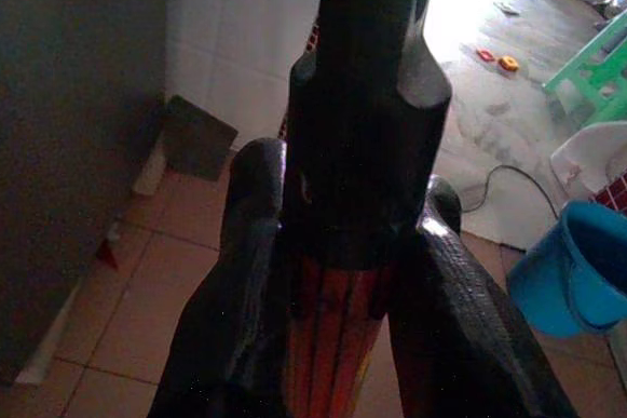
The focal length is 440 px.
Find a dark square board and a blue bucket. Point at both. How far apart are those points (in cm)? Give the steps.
Dark square board: at (198, 136), depth ~ 92.0 cm
Blue bucket: at (584, 278), depth ~ 83.8 cm
Gap in the image plane ~ 80.8 cm
Depth gap = 92.0 - 83.8 = 8.2 cm
Straight-line distance = sqrt(gap in the image plane**2 + depth gap**2) = sqrt(80.8**2 + 8.2**2) = 81.2 cm
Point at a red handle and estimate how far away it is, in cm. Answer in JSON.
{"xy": [330, 354], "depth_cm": 9.0}
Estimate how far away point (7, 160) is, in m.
0.414
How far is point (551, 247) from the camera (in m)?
0.908
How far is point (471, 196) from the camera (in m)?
1.201
